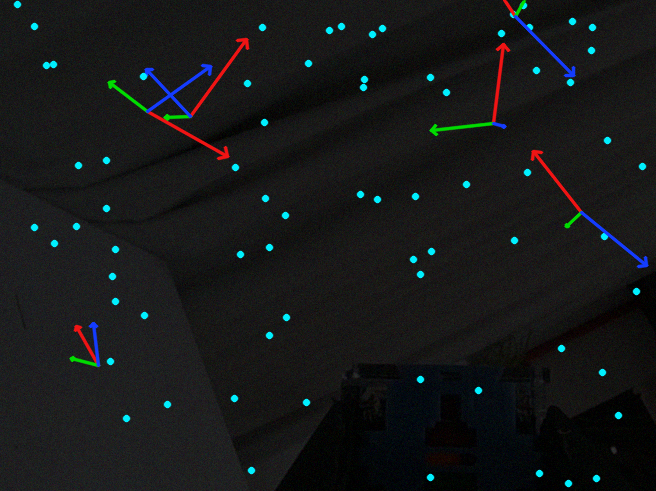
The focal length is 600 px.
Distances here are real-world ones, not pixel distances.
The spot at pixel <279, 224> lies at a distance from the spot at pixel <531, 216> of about 63 centimeters.
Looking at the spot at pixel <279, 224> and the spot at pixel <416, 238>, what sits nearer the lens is the spot at pixel <279, 224>.
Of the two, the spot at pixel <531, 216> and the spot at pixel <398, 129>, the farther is the spot at pixel <531, 216>.
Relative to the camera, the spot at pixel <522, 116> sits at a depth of 89 centimeters.
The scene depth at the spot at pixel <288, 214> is 93 centimeters.
